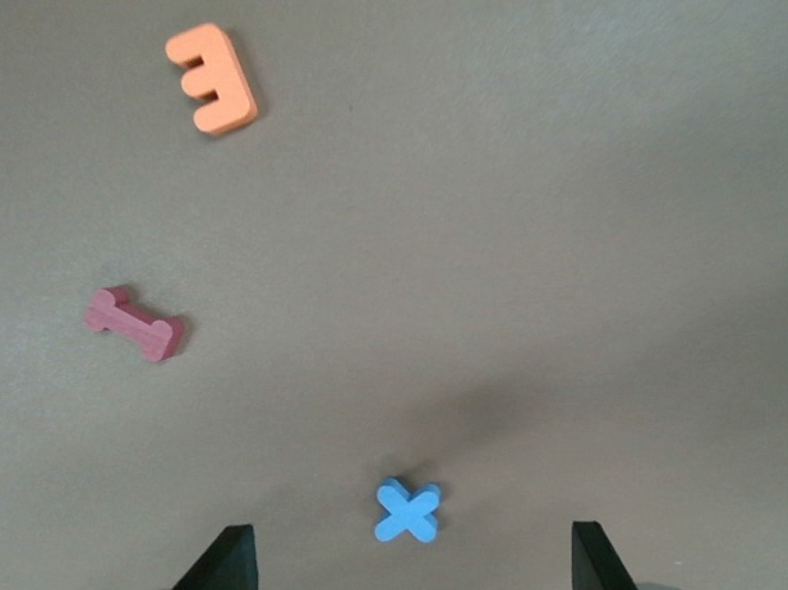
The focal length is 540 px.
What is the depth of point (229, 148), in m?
0.193
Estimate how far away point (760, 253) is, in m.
0.197
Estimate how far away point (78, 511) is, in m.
0.222
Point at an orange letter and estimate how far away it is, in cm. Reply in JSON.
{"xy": [202, 49], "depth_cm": 18.0}
